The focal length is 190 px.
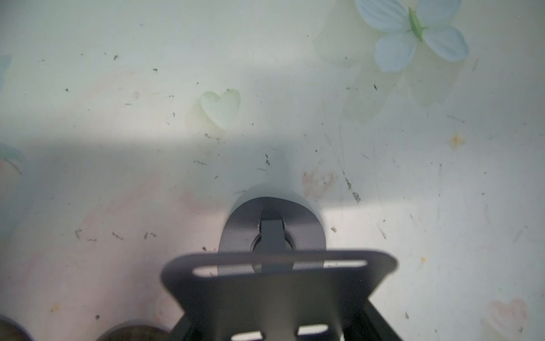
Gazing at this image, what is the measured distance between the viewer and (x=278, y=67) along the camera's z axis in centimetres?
16.8

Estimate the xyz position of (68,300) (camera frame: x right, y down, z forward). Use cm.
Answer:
(-16.5, 8.9, 15.1)

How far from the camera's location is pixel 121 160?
158 mm

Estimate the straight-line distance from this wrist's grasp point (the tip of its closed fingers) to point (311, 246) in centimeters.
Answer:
6.7

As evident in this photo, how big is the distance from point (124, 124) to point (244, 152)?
10.2 cm

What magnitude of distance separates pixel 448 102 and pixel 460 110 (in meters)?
0.013

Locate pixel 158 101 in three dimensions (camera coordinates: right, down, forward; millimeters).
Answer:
(-100, -60, 162)

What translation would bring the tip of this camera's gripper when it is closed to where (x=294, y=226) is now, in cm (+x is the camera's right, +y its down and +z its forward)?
(1.5, -1.4, 6.0)

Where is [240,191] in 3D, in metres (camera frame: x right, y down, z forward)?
(-0.031, 0.010, 0.161)

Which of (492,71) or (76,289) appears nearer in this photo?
(76,289)

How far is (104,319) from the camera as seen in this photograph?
151 millimetres

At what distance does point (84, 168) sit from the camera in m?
0.156

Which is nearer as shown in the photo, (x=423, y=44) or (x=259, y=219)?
(x=259, y=219)

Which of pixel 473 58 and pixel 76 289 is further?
pixel 473 58

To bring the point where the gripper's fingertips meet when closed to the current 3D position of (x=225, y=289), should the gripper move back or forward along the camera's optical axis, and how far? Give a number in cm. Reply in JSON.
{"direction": "back", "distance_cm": 3.8}

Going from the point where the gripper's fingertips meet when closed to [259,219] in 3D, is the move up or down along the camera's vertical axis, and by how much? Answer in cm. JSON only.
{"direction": "up", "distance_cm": 1.9}

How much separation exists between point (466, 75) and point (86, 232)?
351 millimetres

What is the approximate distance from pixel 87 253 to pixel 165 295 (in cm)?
7.0

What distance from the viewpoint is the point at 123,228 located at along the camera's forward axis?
155mm

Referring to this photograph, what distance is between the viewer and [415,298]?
0.163 m

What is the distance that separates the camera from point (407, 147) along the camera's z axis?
0.169 m

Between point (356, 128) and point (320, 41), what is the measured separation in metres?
0.079

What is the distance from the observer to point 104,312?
0.496ft

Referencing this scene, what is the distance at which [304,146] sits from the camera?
0.541ft

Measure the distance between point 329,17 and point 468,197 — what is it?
0.193 metres
